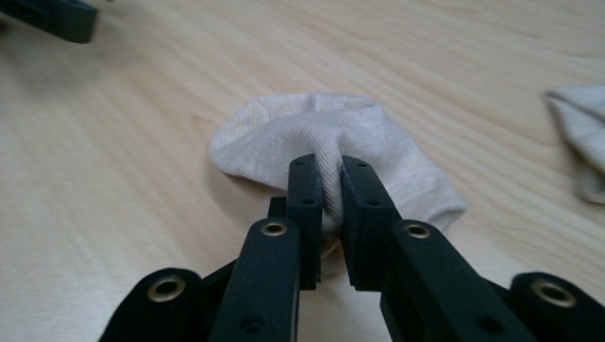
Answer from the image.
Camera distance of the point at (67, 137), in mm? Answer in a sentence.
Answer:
The point at (67, 137) sits 157 mm from the camera.
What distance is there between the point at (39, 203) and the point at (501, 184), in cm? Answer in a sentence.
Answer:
As the crow flies, the point at (39, 203) to the point at (501, 184) is 20.9 cm.
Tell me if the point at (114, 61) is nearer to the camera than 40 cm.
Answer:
yes
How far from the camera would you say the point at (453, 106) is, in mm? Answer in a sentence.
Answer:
From where the picture was taken, the point at (453, 106) is about 177 mm away.
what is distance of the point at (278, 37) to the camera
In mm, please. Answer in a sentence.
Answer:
In this image, the depth of the point at (278, 37) is roughly 214 mm.
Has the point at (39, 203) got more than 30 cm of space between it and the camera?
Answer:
no
